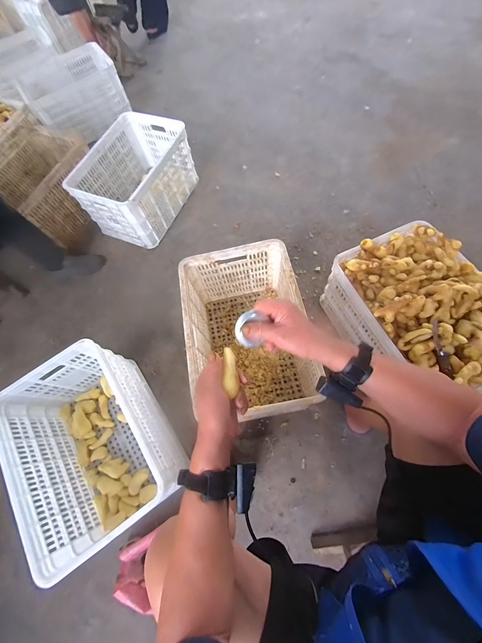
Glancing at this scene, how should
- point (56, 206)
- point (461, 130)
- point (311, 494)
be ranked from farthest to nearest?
1. point (461, 130)
2. point (56, 206)
3. point (311, 494)

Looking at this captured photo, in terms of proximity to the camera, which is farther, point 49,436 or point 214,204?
point 214,204

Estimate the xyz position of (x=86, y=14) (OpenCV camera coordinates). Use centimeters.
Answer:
(-86.4, -170.9, 144.8)

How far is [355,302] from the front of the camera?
2.592ft

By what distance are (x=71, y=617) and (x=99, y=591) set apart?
79mm

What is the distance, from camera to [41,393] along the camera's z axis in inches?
32.24

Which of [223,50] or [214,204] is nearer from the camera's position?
[214,204]

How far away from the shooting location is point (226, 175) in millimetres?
1353

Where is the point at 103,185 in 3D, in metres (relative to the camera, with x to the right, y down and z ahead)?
(-0.621, -0.614, 1.177)

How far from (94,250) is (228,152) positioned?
88.9cm

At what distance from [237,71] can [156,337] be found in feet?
5.950

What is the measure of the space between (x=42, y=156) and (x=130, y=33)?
1.245 metres

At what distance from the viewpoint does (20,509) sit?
2.028 ft

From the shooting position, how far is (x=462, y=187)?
120.3cm

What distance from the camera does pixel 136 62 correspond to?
182.3 centimetres

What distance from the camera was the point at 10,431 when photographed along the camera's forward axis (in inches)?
28.35

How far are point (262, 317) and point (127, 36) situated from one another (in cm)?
245.3

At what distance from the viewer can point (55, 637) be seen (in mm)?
702

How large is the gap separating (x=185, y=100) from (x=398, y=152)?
1.264 metres

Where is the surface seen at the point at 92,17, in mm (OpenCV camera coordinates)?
(-850, -1733, 1482)

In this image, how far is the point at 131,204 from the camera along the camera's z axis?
3.290ft

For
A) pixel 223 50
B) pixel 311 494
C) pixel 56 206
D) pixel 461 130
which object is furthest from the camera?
pixel 223 50
